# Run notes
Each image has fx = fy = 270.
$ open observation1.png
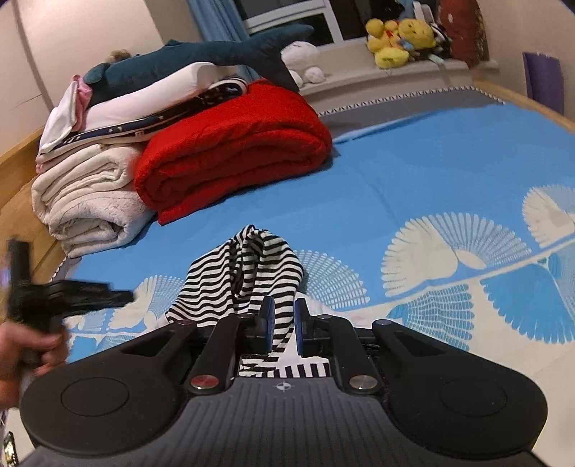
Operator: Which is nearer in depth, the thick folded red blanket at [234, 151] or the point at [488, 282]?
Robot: point at [488, 282]
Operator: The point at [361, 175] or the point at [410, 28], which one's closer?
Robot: point at [361, 175]
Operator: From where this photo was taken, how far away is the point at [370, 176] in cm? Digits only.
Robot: 60.4
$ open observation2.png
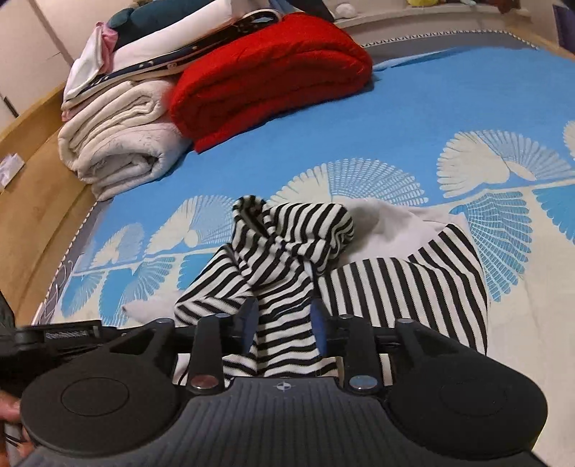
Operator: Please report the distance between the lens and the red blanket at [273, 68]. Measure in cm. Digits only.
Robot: 56.1
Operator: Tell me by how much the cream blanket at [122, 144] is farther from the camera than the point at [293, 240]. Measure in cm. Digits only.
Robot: 40.8
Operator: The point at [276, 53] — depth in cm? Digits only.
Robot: 52.6
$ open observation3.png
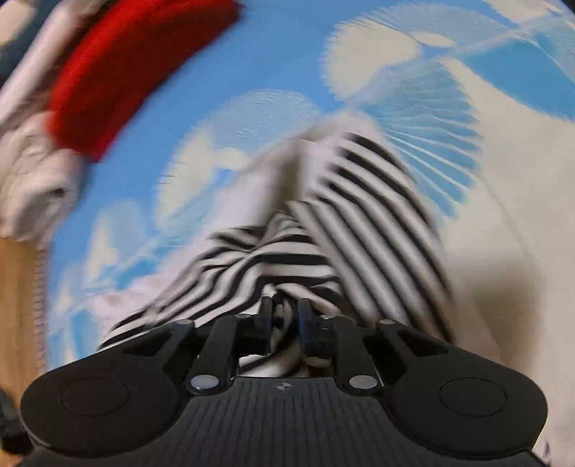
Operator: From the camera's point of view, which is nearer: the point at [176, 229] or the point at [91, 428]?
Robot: point at [91, 428]
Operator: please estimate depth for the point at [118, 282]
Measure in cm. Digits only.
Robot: 38.3
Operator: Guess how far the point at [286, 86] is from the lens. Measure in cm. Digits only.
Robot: 30.7
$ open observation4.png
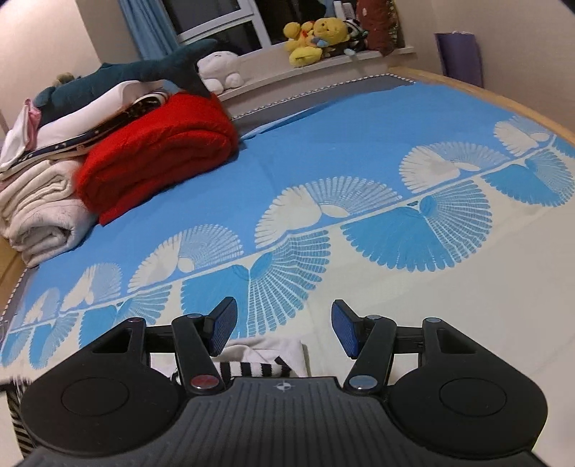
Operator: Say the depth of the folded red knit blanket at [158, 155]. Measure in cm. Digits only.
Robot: 71.8
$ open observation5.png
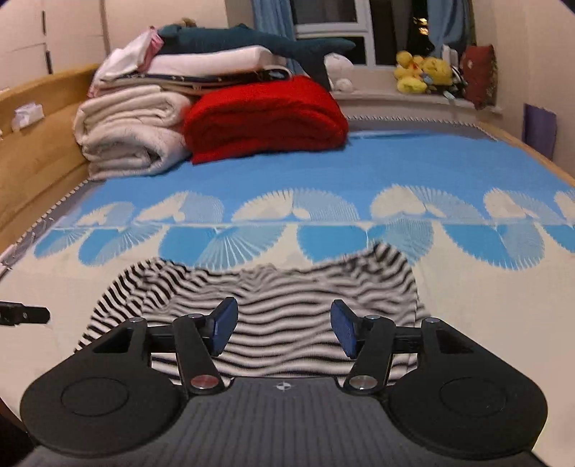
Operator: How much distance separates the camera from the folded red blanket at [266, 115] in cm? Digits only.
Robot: 80.4
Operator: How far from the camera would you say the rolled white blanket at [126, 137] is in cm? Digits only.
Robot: 85.8
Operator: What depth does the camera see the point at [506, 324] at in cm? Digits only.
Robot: 27.9
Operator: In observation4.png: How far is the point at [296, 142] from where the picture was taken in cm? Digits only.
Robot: 74.2
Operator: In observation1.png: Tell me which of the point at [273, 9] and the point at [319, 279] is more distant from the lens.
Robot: point at [273, 9]
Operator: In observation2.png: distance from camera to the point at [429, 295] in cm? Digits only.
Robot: 24.1
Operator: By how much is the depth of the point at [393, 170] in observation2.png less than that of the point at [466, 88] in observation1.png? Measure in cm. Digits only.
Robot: 48.5
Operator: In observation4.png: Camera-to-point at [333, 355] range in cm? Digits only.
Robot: 28.6
